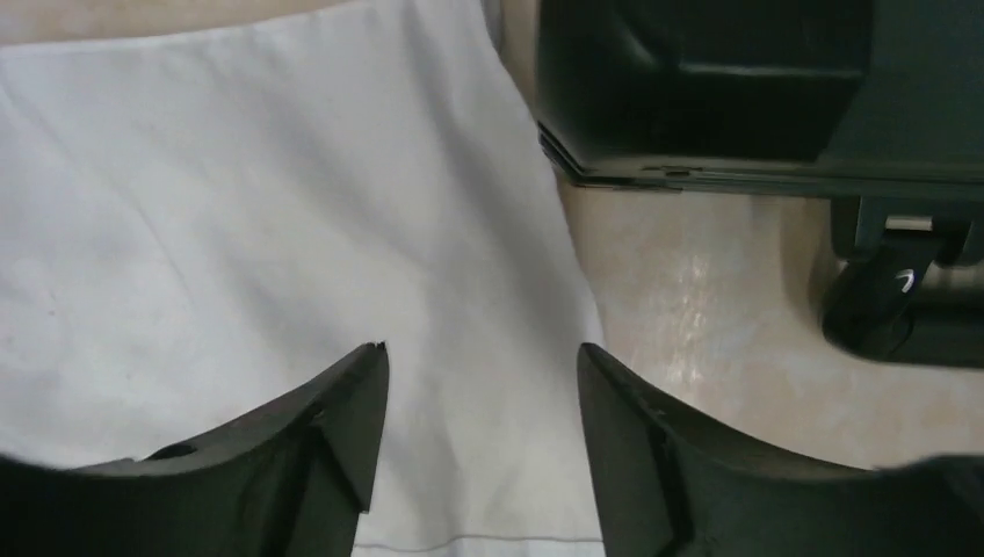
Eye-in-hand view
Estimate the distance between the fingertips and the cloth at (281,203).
about 11.7 centimetres
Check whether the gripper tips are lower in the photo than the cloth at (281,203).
yes
